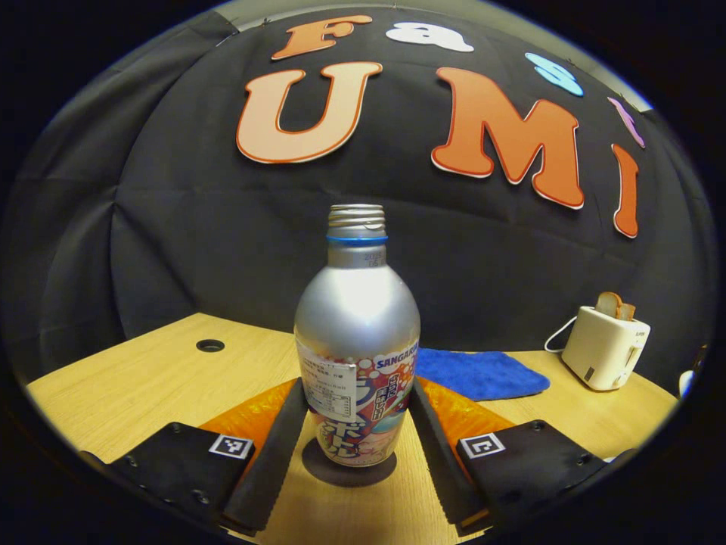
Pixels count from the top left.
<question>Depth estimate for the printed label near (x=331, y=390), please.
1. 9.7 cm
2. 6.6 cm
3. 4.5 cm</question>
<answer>1.</answer>
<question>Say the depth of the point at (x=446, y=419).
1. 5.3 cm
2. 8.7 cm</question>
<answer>2.</answer>
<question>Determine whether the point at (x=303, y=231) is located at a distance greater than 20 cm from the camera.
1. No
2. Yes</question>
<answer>2.</answer>
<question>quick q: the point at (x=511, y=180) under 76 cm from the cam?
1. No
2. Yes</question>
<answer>2.</answer>
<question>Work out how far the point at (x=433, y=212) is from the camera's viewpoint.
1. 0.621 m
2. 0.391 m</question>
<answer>2.</answer>
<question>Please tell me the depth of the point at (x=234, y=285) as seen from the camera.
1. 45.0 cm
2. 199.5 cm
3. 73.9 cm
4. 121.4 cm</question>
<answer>1.</answer>
